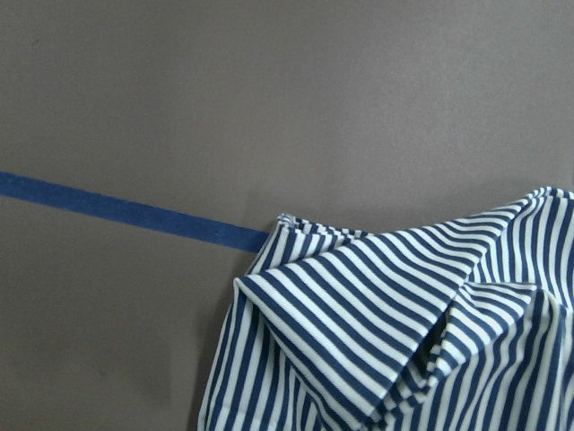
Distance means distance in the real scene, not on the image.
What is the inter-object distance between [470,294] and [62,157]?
17.9 centimetres

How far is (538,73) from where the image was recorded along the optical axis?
201mm

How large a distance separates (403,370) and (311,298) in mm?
45

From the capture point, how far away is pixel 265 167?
184mm

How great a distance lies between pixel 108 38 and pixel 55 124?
45mm

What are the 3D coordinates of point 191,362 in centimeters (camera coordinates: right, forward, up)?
(-3.9, 17.1, -5.9)

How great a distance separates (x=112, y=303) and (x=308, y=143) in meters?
0.107

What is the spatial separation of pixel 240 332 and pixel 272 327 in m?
0.016

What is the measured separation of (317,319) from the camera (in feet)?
0.515

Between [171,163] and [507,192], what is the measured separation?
15.2cm

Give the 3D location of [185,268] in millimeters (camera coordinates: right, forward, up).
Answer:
(-43, 176, -21)

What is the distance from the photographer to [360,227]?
7.22 inches

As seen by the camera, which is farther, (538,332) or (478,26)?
(478,26)

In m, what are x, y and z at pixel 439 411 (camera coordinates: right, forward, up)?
(0.060, 0.164, -0.076)

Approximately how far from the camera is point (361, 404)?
148 millimetres

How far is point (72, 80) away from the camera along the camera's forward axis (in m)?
0.182

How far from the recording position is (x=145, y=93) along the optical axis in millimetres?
184

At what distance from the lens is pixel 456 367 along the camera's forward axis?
164 mm

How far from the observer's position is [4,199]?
173mm

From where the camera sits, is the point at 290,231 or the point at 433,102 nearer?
the point at 290,231
